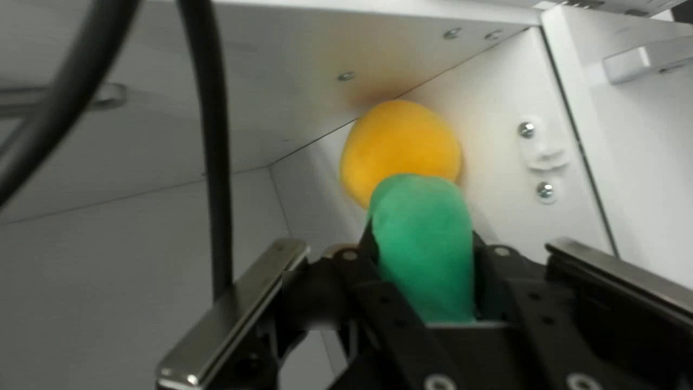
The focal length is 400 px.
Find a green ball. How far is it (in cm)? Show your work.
Position in the image: (417, 212)
Opposite edges: (379, 250), (471, 246)
Size in the image = sqrt((471 - 379)**2 + (250 - 246)**2) = 92 px
Real size ~ 3.2 cm
Depth = focal length * real size / size in the image = 400 * 3.2 / 92 = 13.9 cm
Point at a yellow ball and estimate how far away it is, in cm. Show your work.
Position in the image: (403, 140)
Opposite edges: (340, 165), (452, 131)
Size in the image = sqrt((452 - 340)**2 + (165 - 131)**2) = 117 px
Real size ~ 6.8 cm
Depth = focal length * real size / size in the image = 400 * 6.8 / 117 = 23.2 cm
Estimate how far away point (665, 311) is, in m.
0.11
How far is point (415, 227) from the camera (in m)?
0.14
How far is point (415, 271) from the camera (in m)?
0.13
